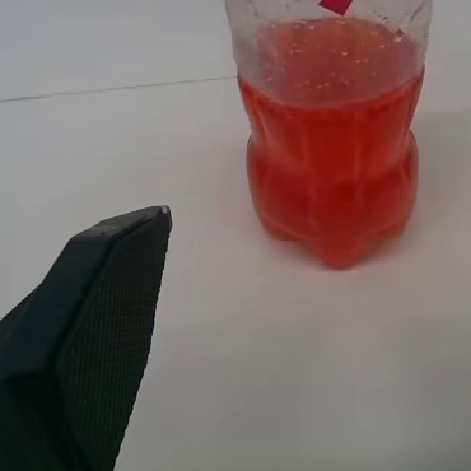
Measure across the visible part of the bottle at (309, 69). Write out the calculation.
Actual size ≈ 5.8 cm
Edges: (238, 69), (424, 69)
Size in the image = 424 - 238 = 186 px
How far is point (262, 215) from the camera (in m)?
0.190
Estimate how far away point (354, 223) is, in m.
0.170
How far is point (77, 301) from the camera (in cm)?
6.3
